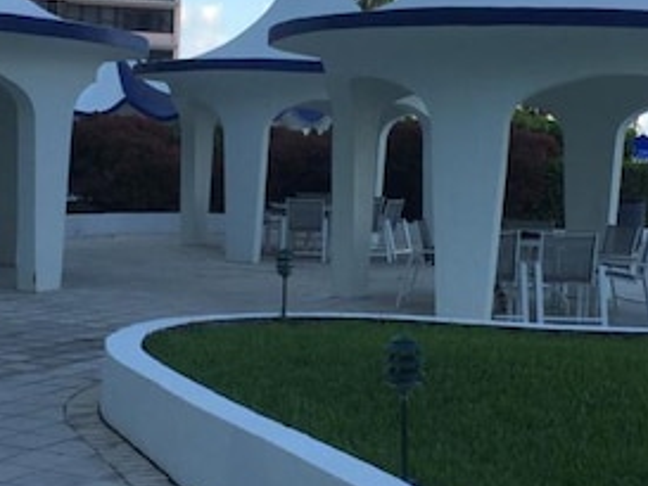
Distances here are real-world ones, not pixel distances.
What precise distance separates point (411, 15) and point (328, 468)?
6.33 m

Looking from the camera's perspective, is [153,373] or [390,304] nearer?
[153,373]

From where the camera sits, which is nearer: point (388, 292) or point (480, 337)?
point (480, 337)

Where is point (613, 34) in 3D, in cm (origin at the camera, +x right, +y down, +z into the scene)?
(250, -180, 1068)

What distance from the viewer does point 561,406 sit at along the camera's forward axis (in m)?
6.79

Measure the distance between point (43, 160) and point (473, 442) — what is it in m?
8.96

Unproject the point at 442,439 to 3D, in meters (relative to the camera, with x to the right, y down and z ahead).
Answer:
(0.57, 0.94, 6.03)

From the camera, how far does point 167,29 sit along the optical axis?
249ft

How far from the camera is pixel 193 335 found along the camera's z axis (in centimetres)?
899

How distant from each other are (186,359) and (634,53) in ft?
17.3

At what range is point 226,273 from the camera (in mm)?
16985

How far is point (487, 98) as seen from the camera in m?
11.1

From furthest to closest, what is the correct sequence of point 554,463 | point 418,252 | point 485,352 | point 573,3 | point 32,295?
1. point 418,252
2. point 32,295
3. point 573,3
4. point 485,352
5. point 554,463

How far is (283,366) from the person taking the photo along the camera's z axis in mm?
7849

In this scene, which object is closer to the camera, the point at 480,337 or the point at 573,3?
the point at 480,337

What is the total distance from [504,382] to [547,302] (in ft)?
21.7

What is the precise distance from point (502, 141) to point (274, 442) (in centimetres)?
633

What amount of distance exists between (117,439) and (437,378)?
193 centimetres

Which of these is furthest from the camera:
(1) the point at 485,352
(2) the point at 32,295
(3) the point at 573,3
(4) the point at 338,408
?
(2) the point at 32,295

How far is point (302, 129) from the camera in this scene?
31821mm

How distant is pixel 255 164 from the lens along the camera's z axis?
19062 mm

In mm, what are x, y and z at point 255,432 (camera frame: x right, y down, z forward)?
(-304, 831, 5486)

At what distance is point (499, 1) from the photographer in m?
11.1
